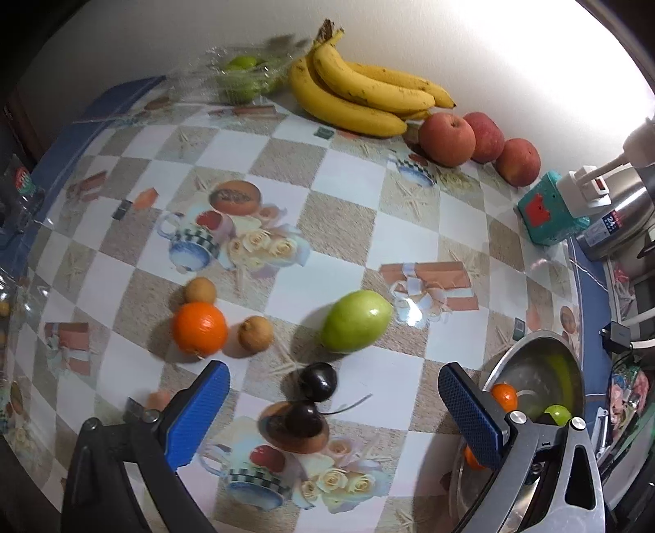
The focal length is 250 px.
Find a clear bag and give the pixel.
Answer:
(242, 76)

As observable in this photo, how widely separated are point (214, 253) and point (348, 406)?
6.43 inches

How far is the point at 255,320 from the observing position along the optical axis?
0.164 m

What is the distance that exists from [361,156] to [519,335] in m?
0.263

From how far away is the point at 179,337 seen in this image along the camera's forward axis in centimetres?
13.9

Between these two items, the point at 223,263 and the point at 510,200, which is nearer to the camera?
the point at 223,263

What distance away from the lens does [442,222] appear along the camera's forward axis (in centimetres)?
24.0

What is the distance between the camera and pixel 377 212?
0.230 meters

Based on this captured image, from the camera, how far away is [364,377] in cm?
18.3

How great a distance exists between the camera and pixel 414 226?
232 millimetres

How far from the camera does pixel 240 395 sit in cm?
16.5

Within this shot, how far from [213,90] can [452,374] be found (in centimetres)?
45.3

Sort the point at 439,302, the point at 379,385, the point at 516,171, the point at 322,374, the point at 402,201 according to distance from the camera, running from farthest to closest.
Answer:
the point at 516,171, the point at 402,201, the point at 439,302, the point at 379,385, the point at 322,374

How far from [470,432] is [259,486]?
0.159 meters

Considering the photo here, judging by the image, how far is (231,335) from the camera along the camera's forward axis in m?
0.178

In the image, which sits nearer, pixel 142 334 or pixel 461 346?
pixel 142 334

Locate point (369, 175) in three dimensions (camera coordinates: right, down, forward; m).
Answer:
(0.039, -0.119, 0.243)

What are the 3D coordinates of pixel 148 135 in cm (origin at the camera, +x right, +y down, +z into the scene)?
(-24.6, -20.6, 22.3)
